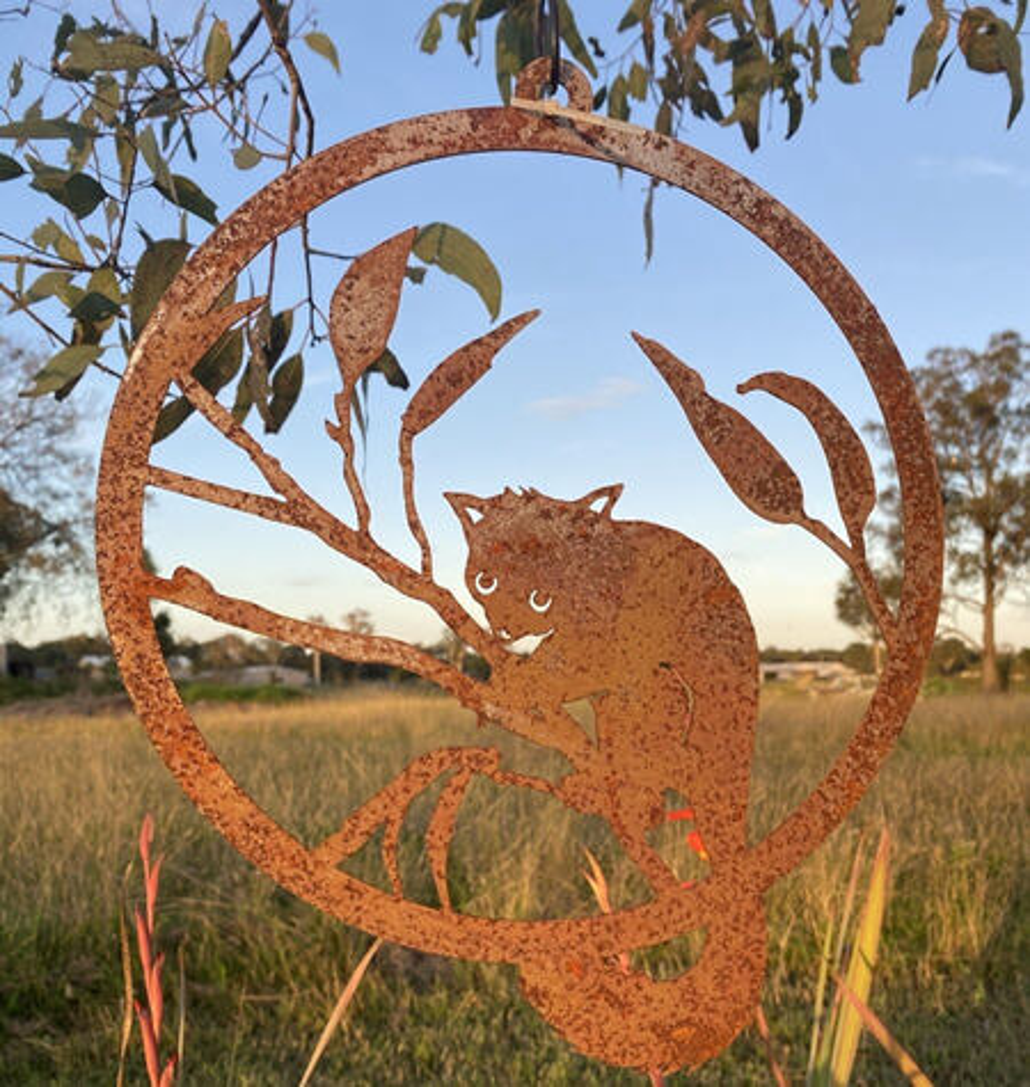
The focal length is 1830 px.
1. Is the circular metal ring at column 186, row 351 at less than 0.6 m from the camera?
no
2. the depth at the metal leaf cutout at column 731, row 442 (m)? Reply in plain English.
From the lens, the metal leaf cutout at column 731, row 442 is about 0.878 m away.
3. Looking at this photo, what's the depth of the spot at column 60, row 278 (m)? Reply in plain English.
The spot at column 60, row 278 lies at roughly 1.142 m from the camera.
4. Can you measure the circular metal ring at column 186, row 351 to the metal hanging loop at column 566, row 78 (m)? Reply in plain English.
The circular metal ring at column 186, row 351 and the metal hanging loop at column 566, row 78 sit about 0.227 m from each other.
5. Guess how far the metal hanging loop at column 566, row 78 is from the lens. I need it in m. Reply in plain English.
Relative to the camera, the metal hanging loop at column 566, row 78 sits at a depth of 0.889 m.
